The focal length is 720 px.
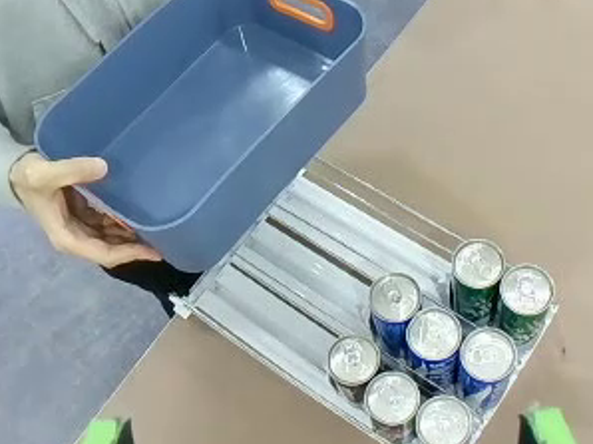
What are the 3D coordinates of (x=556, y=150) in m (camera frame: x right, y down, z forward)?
(0.330, -0.090, 0.866)

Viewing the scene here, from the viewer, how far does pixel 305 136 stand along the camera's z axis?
25.08 inches

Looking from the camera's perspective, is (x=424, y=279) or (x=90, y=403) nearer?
(x=424, y=279)

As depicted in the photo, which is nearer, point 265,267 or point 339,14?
point 339,14

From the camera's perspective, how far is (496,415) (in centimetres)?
74.2

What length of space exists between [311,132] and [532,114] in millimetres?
392

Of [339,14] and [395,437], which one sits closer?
[339,14]

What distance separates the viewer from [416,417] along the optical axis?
0.646 meters

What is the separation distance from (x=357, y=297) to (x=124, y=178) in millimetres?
303

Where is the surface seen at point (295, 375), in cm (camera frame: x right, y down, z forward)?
(-0.2, 17.3, 79.8)

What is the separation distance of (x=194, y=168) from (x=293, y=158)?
11.2cm

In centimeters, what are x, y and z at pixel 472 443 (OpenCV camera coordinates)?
(18.5, 23.5, 72.0)

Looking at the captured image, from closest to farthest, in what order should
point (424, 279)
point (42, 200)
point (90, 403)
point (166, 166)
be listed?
point (42, 200)
point (166, 166)
point (424, 279)
point (90, 403)

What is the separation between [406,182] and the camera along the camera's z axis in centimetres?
88.5

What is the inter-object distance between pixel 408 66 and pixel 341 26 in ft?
1.072

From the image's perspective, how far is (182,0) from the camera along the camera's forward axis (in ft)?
2.242

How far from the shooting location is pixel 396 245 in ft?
2.774

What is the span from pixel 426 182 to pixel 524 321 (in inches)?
10.65

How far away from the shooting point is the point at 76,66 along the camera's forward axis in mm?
706

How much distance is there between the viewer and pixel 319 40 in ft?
2.299

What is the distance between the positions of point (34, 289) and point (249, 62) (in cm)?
144.5

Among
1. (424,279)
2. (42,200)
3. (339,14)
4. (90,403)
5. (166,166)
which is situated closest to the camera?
(42,200)

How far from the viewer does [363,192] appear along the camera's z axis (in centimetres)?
88.8
